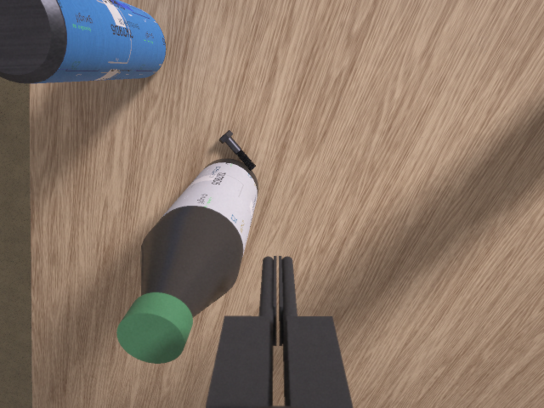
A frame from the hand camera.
Could you tell me how far apart the bottle near (189, 260) and the can near (77, 41) really are, in centimeters? Format: JSON
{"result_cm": 12.2}

Ranking the bolt near (236, 150) and the can near (77, 41) by distance from the camera, which comes out farther? Format: JSON
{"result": "bolt"}

What depth would a depth sensor at the camera report for the bottle near (189, 260), in centimeters? Format: JSON
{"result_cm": 15.8}

If I'm looking through this camera, how far away is the surface at (131, 131), in centimeters? Format: JSON
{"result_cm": 28.9}

How far does the surface at (377, 243) lie from the point of view of this shot, in centimeters? Format: JSON
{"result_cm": 32.4}

Say the depth of the surface at (286, 14). (Unit: centimeters) Format: JSON
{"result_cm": 24.5}

Depth to the surface at (355, 153), please. (Unit: centimeters) Format: JSON
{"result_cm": 28.7}

What's the depth to the surface at (466, 123), in centimeters? Format: JSON
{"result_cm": 27.1}

